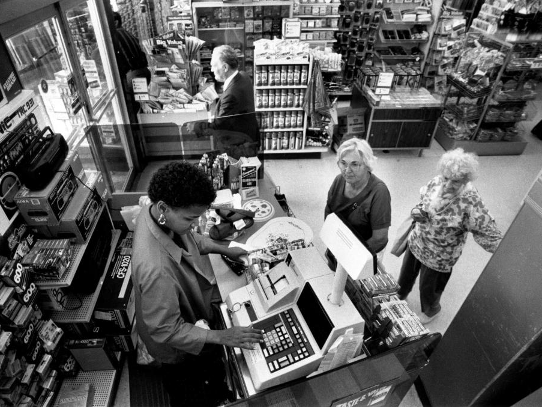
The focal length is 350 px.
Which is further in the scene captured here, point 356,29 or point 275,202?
point 356,29

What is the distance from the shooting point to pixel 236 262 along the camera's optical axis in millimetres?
2809

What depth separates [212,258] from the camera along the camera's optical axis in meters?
2.98

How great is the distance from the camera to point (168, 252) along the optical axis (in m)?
2.03

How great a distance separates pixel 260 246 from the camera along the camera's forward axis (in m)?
3.09

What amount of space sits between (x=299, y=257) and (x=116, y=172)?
13.3 feet

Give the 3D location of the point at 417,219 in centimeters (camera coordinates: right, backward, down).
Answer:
(126, -306, 13)

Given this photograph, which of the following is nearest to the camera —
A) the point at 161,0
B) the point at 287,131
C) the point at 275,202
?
the point at 275,202

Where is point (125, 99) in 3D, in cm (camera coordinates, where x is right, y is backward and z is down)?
(-217, -523, -155)

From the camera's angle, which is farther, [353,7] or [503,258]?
[353,7]

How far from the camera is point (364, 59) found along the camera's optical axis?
27.1ft

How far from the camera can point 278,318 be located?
6.50 ft

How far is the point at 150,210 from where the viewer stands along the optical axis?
204 centimetres

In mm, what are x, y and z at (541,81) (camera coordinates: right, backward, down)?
(7525, -9944, -3396)

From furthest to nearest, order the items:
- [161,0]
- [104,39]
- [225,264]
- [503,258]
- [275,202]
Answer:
[161,0] → [104,39] → [275,202] → [225,264] → [503,258]

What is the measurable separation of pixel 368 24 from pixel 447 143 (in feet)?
10.8

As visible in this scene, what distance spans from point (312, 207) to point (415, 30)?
5.27 m

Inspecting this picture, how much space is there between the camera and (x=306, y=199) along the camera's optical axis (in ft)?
18.2

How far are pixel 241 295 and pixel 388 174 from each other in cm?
474

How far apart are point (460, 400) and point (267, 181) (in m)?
2.64

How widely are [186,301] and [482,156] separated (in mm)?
6595

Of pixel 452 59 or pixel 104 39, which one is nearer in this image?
pixel 104 39

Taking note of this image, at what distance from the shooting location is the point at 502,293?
2291 mm
